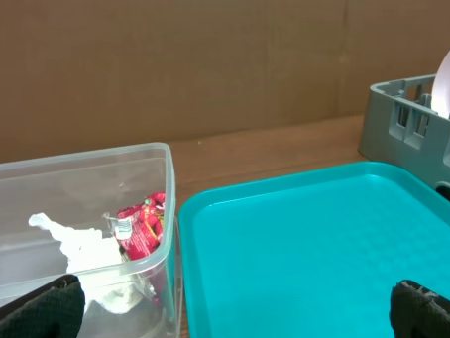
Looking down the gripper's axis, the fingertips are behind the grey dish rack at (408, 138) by 325 millimeters.
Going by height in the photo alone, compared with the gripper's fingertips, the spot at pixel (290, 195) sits higher.
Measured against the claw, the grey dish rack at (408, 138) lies right.
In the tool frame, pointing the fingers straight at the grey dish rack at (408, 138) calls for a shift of 220 millimeters right and 62 millimeters down.
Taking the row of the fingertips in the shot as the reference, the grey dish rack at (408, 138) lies above it.
